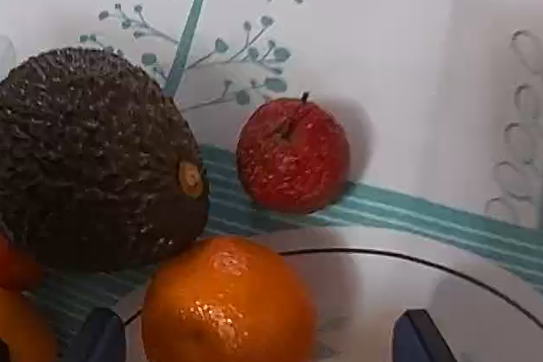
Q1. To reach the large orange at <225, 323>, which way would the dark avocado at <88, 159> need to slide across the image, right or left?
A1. right

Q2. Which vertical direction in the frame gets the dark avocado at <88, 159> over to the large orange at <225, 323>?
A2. down

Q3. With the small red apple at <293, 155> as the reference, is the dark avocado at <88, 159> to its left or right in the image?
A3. left

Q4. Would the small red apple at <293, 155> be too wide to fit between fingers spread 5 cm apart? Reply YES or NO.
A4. NO

